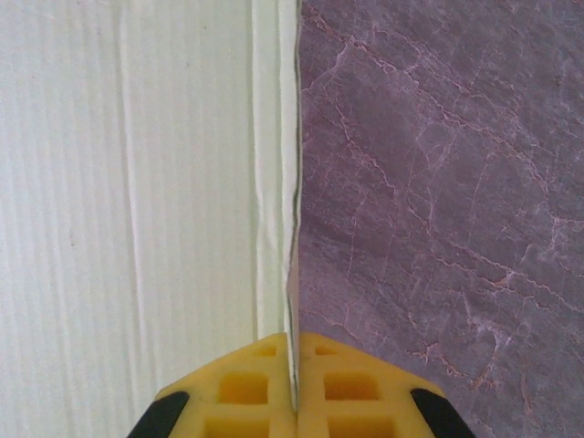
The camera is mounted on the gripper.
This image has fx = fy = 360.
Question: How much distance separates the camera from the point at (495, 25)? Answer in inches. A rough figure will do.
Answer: 8

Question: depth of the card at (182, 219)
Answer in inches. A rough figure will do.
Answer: 6

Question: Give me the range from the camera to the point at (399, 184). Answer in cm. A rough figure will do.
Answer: 17

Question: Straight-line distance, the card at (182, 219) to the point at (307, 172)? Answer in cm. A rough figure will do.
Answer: 6

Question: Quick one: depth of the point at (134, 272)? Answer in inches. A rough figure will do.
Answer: 5

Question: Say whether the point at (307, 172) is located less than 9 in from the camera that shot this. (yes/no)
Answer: yes

